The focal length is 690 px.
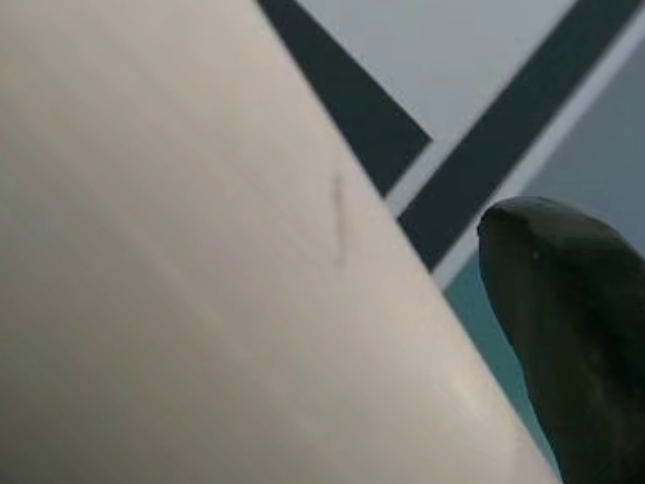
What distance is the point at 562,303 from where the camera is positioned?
0.07 meters

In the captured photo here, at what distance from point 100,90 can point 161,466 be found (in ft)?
0.09

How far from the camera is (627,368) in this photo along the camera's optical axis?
64mm

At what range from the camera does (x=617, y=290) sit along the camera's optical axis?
70 mm

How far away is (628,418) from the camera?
0.06 m

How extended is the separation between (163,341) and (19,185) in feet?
0.05

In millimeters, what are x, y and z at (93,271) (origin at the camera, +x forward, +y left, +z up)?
(45, 15, -2)

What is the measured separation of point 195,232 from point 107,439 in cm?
1.5

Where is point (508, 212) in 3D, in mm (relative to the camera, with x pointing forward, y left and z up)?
(91, -24, 4)

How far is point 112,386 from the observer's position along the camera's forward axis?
0.05 metres

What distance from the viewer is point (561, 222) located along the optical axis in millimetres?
84

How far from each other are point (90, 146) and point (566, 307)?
51 millimetres

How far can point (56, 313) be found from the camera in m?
0.04

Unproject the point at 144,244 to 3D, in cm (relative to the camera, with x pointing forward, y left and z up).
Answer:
(4.6, 1.2, 0.0)

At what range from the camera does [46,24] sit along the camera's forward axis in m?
0.04

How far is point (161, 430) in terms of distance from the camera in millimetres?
49
